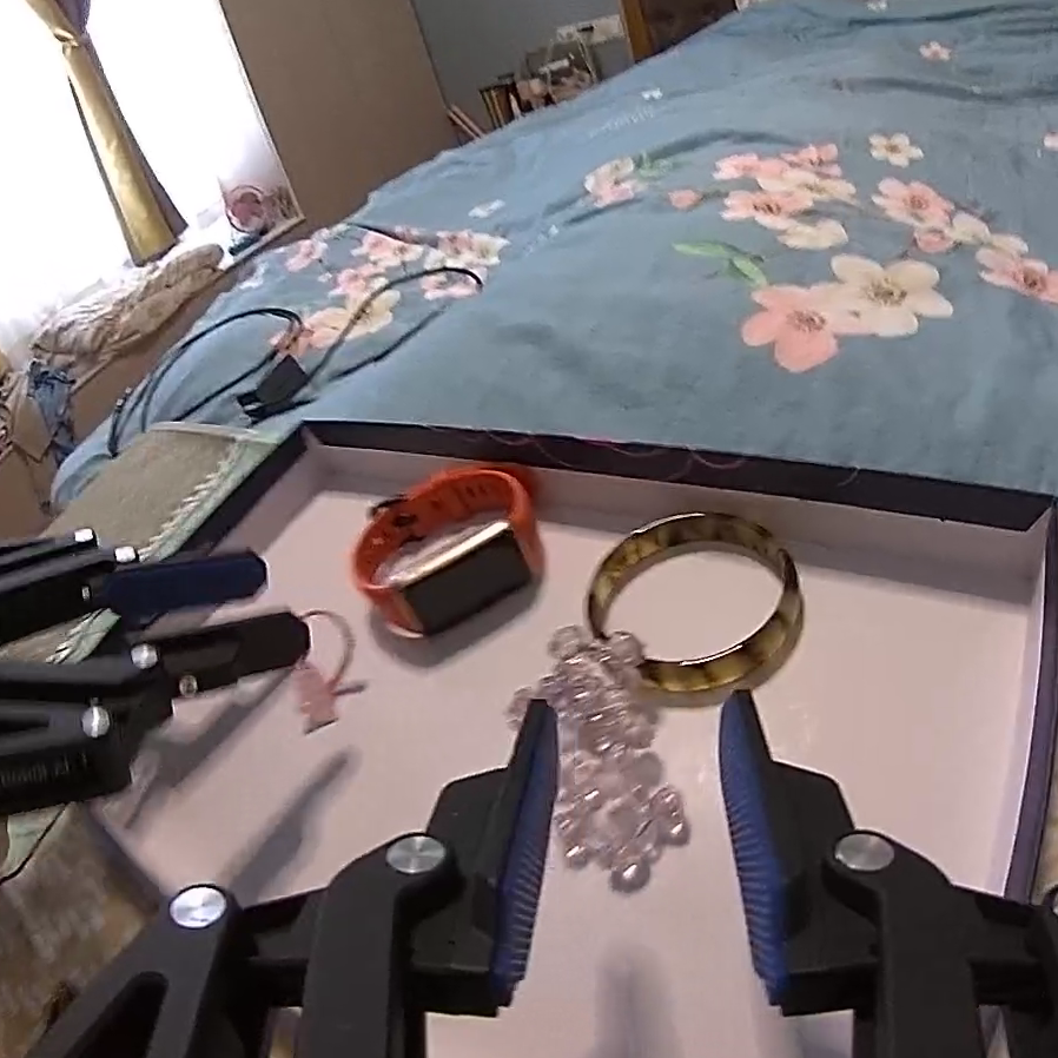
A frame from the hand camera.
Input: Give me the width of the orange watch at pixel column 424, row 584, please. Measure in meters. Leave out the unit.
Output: 0.062
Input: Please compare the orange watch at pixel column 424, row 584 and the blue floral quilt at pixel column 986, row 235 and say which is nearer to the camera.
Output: orange watch
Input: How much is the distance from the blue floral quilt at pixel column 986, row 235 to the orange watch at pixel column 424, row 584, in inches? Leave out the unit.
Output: 22.1
